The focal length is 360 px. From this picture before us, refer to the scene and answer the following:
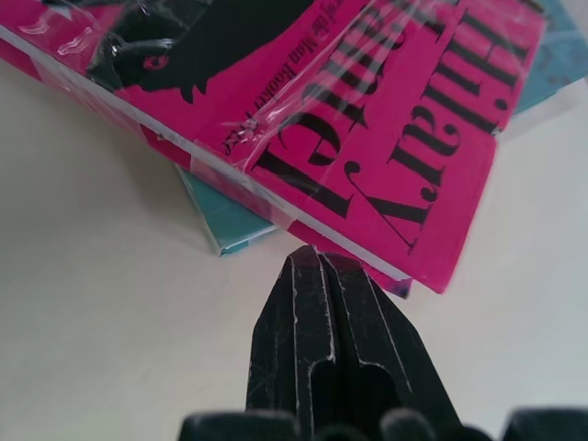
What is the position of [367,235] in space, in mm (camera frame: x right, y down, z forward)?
(28, 5, 131)

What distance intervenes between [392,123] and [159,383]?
14.4cm

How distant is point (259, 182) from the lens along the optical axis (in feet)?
0.412

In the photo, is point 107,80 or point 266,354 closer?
point 266,354

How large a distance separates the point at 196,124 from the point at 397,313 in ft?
0.305

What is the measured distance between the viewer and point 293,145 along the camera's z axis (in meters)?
0.131

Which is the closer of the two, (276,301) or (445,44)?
(276,301)

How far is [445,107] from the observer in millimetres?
152

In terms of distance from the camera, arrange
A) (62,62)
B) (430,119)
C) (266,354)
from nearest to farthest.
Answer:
(266,354)
(62,62)
(430,119)

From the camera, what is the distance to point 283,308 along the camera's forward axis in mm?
68

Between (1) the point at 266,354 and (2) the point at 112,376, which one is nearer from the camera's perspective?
(1) the point at 266,354

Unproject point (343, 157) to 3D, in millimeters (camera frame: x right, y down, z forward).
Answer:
(19, -23, 135)

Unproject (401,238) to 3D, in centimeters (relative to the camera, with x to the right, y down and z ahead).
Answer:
(4.1, 0.7, 13.4)

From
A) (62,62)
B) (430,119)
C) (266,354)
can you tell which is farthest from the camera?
(430,119)

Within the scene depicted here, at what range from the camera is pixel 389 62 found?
0.149m

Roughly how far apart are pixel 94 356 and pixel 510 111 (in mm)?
210

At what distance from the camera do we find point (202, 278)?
16.5 centimetres

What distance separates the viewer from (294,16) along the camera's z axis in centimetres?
14.2

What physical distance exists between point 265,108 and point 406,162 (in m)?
0.058

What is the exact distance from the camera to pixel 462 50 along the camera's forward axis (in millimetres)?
162

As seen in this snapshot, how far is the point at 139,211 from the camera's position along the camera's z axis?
164 millimetres

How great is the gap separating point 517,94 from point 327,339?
6.42 inches

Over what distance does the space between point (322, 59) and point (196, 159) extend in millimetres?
62
